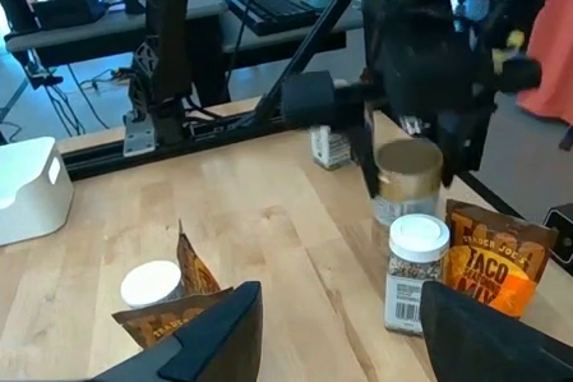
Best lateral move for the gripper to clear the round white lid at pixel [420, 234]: left.
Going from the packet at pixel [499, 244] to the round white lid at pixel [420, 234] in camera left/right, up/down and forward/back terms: 2.2 inches left, 0.3 inches up and 0.3 inches forward.
